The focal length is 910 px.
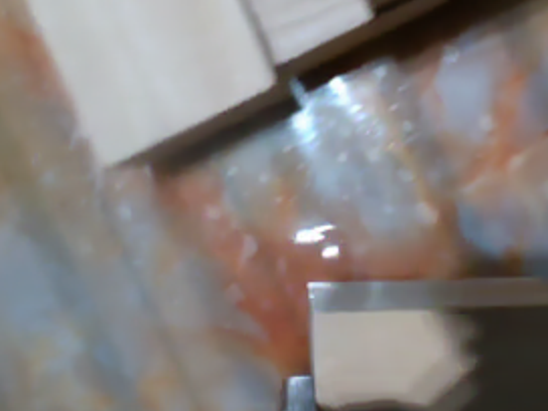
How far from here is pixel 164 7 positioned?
0.267 metres

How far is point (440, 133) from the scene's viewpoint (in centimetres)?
31.7

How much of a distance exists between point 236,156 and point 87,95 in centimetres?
7.0

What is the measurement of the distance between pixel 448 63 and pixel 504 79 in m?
0.020

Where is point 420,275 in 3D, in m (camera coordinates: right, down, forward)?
(0.052, 0.025, 0.321)

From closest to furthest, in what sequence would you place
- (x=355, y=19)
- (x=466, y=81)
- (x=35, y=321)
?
(x=355, y=19)
(x=466, y=81)
(x=35, y=321)

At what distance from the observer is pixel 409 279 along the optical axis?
32.1 cm

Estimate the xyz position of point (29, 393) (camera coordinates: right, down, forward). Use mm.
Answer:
(-90, 69, 339)

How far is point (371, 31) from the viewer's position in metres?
0.284

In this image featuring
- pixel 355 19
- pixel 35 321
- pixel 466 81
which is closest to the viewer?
pixel 355 19

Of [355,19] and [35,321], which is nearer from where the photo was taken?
[355,19]

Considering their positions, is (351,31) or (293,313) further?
(293,313)

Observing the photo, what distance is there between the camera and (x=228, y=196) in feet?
1.073

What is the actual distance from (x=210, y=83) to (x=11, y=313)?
12.9cm

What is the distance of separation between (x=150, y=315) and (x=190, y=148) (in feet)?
0.205

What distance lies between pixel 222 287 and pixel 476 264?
0.297 feet

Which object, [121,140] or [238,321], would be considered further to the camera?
[238,321]

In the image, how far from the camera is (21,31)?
33.1 centimetres

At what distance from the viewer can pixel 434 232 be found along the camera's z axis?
32.0 cm

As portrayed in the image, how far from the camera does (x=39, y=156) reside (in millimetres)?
333

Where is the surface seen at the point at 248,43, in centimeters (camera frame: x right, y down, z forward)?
(-0.7, -4.7, 26.5)

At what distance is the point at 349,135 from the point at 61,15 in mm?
108

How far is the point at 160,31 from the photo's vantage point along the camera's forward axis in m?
0.267
